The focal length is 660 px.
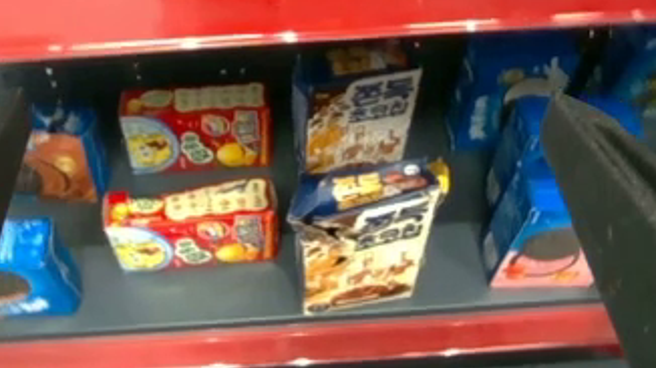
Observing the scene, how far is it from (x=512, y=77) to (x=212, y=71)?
0.308 meters

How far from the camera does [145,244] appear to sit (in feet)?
1.956

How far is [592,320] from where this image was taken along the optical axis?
0.668 metres

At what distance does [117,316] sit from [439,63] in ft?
1.468

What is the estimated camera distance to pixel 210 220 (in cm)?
59.0

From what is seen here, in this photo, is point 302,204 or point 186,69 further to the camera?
point 186,69

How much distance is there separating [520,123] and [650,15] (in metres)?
0.308

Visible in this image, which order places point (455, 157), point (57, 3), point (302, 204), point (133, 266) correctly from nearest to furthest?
1. point (57, 3)
2. point (302, 204)
3. point (133, 266)
4. point (455, 157)

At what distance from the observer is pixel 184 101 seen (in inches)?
25.52

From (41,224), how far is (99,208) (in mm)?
119

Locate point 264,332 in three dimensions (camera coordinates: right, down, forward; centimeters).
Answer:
(-6.2, 14.0, 62.1)

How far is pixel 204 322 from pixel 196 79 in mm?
258

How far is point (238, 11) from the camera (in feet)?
0.979

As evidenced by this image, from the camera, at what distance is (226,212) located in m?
0.589

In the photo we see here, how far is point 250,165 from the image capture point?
0.709 meters

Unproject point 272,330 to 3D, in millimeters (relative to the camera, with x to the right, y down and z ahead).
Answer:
(-54, 138, 622)

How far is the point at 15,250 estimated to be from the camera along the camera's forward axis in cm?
53.6

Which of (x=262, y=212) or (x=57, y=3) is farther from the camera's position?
(x=262, y=212)

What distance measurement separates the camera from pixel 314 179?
530 millimetres

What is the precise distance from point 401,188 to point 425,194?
0.063 feet

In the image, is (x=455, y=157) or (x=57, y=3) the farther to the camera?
(x=455, y=157)

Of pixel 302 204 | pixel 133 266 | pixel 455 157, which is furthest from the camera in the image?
pixel 455 157

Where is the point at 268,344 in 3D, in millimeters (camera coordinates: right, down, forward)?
(-59, 154, 631)
